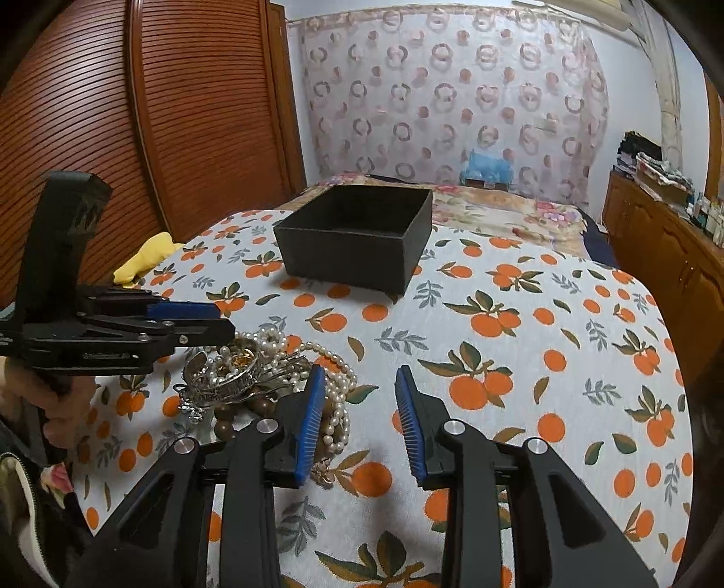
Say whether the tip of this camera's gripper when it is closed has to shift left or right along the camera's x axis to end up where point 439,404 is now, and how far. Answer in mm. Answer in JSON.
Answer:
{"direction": "right", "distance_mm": 27}

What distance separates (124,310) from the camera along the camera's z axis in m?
0.15

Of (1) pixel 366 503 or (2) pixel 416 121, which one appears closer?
(1) pixel 366 503

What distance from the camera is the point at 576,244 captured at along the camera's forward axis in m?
0.84

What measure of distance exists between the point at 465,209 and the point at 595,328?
1057 mm

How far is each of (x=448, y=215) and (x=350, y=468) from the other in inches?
42.98

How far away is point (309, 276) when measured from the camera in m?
0.28

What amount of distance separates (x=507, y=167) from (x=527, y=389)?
78.69 inches

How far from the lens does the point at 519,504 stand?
5.3cm

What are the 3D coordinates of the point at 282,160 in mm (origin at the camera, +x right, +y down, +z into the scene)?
(-402, -741, 1253)

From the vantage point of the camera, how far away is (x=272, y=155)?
118.2 centimetres

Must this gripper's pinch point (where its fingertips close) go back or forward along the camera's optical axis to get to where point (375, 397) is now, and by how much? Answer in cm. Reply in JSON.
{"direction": "forward", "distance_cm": 4.3}

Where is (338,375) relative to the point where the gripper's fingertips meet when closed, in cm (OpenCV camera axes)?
(-1.6, 1.1, 5.7)

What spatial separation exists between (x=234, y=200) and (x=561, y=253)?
3.830 ft

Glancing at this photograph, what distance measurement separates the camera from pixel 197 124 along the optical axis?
2.439 ft

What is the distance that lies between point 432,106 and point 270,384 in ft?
6.93

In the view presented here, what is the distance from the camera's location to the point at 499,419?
14.7cm

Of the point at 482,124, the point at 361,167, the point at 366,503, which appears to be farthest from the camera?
the point at 361,167

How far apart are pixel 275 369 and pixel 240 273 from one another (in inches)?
7.21

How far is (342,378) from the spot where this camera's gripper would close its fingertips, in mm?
56

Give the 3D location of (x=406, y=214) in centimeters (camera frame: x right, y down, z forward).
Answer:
(5.4, -10.6, 31.4)

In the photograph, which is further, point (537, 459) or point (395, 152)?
point (395, 152)

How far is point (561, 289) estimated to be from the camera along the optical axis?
22.6 centimetres

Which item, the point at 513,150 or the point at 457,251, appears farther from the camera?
the point at 513,150

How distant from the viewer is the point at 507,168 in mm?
1599

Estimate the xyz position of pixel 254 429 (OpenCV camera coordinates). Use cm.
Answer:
(-3.2, 3.8, 7.4)

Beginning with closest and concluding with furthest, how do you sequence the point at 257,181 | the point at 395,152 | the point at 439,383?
the point at 439,383 → the point at 257,181 → the point at 395,152
